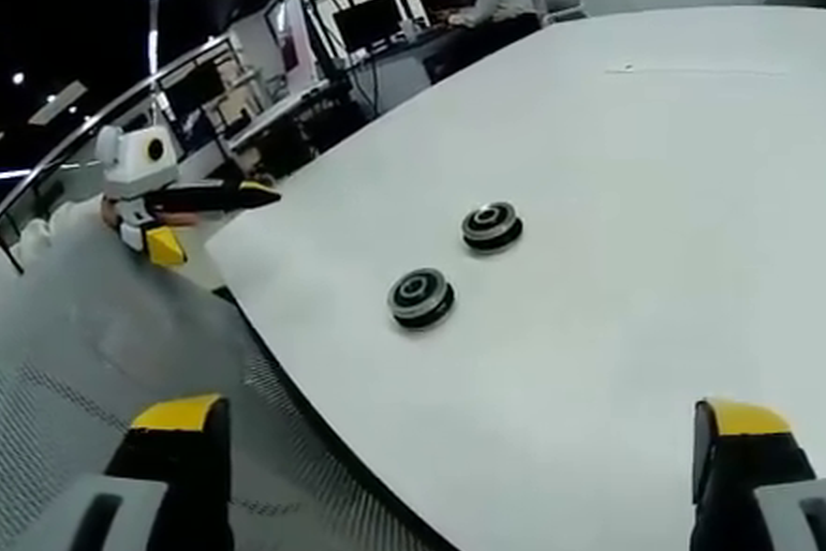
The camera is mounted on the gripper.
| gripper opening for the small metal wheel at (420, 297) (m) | 0.04 |
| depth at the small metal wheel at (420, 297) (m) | 0.25 |
